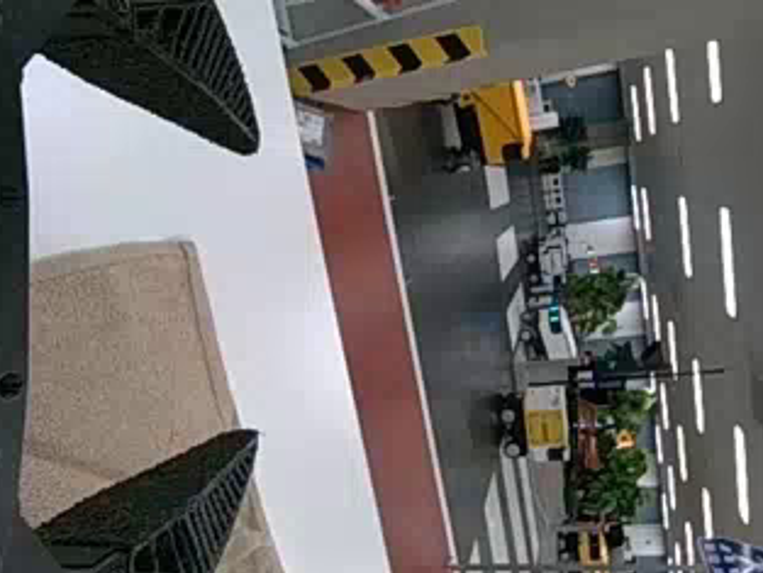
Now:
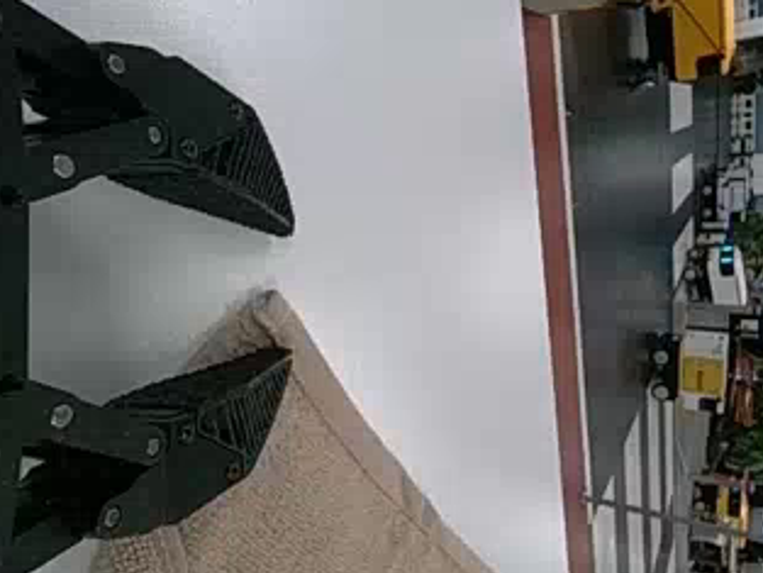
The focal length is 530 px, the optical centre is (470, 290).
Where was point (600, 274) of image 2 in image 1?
[440, 343]
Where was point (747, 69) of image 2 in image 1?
[550, 153]
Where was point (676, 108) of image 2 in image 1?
[493, 188]
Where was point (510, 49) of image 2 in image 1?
[287, 166]
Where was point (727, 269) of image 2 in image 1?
[556, 327]
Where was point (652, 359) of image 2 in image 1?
[500, 419]
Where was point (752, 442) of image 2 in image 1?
[602, 485]
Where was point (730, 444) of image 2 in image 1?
[585, 492]
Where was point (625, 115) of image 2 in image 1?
[446, 197]
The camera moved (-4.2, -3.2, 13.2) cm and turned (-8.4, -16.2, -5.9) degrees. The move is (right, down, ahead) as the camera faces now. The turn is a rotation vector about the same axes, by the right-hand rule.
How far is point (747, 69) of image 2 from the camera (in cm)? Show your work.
Match in image 1: (550, 153)
Lens distortion: small
Without the rotation = (550, 153) rotated by (8.4, 16.2, 5.9) degrees = (745, 67)
Shift in x = 745 − 747 = -2 px, too small to triangulate
Depth by eye ≈ 1220.5 cm
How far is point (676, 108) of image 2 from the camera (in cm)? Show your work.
Match in image 1: (493, 188)
Lens distortion: small
Without the rotation = (493, 188) rotated by (8.4, 16.2, 5.9) degrees = (670, 107)
Shift in x = 670 − 676 = -6 px, too small to triangulate
Depth by eye ≈ 626.5 cm
